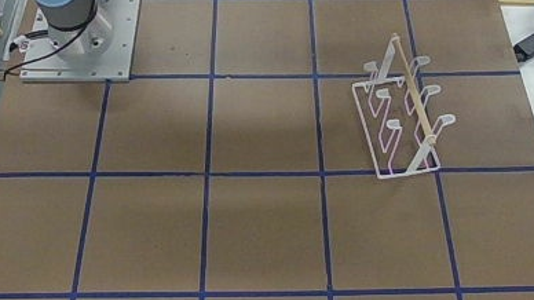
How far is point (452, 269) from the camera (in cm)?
96.4
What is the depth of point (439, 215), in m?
1.01
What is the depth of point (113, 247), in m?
0.99
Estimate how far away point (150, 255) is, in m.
0.98
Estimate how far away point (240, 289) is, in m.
0.95
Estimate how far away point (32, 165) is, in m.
1.07
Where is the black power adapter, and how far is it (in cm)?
(533, 44), 128.4 cm
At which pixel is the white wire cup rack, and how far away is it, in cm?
(392, 99), 114.5 cm
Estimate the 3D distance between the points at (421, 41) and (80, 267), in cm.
90.5
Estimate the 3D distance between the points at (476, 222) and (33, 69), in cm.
102.4
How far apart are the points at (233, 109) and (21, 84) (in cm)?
49.9
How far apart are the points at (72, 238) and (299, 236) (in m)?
0.45
